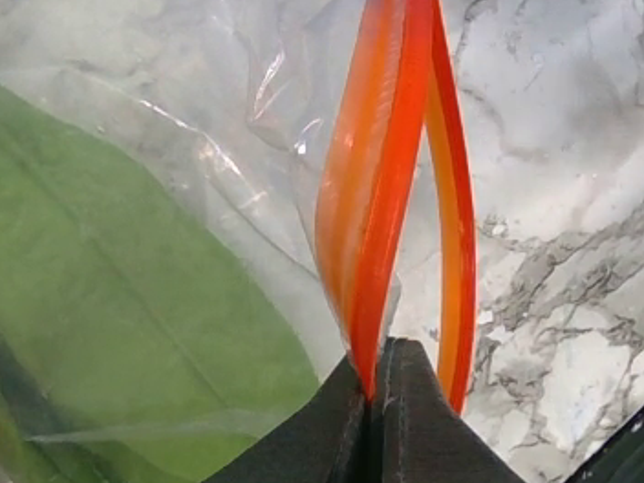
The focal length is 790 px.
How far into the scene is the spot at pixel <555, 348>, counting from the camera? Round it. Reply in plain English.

I'd say 34cm.

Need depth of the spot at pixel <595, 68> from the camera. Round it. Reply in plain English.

The depth is 36cm.

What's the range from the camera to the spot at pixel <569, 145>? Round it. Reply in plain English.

35cm.

